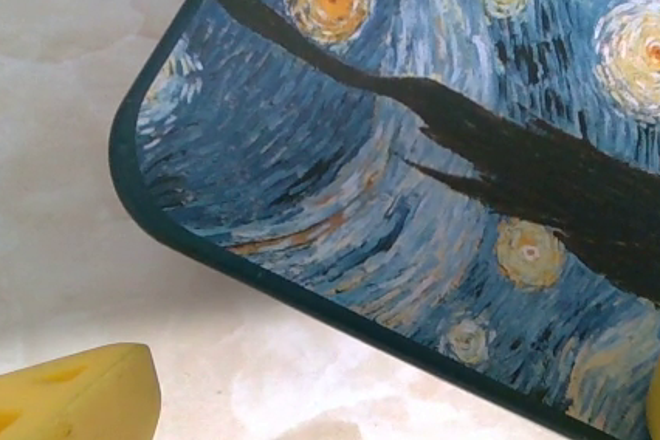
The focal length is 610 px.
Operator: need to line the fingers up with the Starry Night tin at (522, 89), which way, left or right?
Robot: right
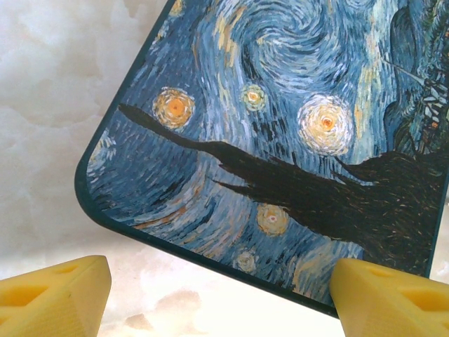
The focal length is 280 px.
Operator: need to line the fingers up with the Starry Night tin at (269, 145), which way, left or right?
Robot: right
